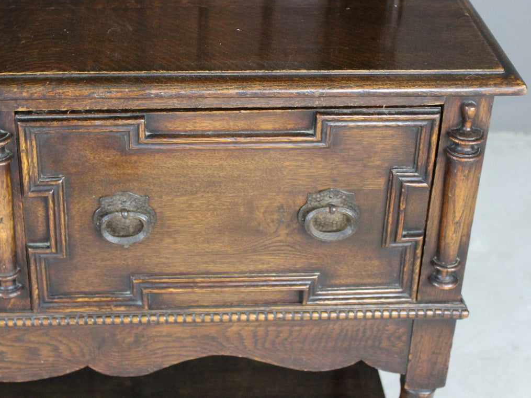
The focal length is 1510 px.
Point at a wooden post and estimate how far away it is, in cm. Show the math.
Location: (457, 197)
Edge pixels: (443, 287), (472, 103)
Size in pixels = √((472 − 443)² + (287 − 103)²) = 186 px
Actual size ≈ 21.7 cm
Distance = focal length × actual size / size in pixels = 1510 × 21.7 / 186 = 176.2 cm
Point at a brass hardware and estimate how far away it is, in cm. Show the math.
Location: (124, 218)
Edge pixels: (92, 219), (156, 217)
Size in pixels = √((156 − 92)² + (219 − 217)²) = 64 px
Actual size ≈ 7.6 cm
Distance = focal length × actual size / size in pixels = 1510 × 7.6 / 64 = 179.3 cm
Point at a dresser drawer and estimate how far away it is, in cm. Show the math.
Location: (226, 207)
Edge pixels: (24, 214), (426, 199)
Size in pixels = √((426 − 24)² + (214 − 199)²) = 402 px
Actual size ≈ 47.4 cm
Distance = focal length × actual size / size in pixels = 1510 × 47.4 / 402 = 178.0 cm
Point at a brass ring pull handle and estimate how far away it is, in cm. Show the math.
Location: (329, 214)
Edge pixels: (297, 216), (359, 213)
Size in pixels = √((359 − 297)² + (216 − 213)²) = 62 px
Actual size ≈ 7.2 cm
Distance = focal length × actual size / size in pixels = 1510 × 7.2 / 62 = 175.4 cm
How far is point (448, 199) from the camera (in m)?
1.76
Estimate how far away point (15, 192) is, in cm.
175.9
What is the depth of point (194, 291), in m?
1.84
